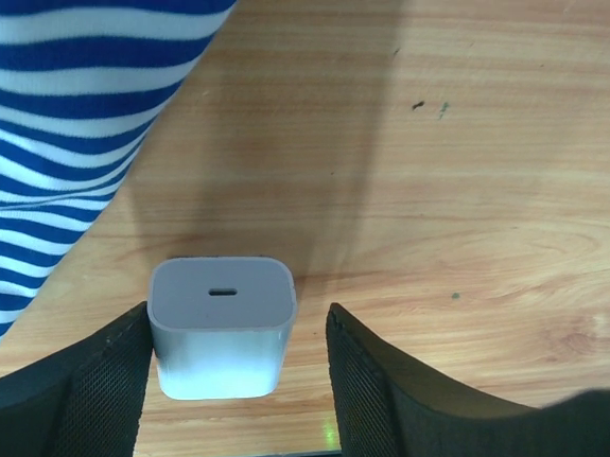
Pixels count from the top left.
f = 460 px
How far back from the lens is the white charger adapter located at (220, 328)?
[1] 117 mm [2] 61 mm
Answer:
[1] 117 mm
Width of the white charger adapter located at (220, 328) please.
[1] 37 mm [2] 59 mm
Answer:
[1] 37 mm
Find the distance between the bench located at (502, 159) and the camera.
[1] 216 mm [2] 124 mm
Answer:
[2] 124 mm
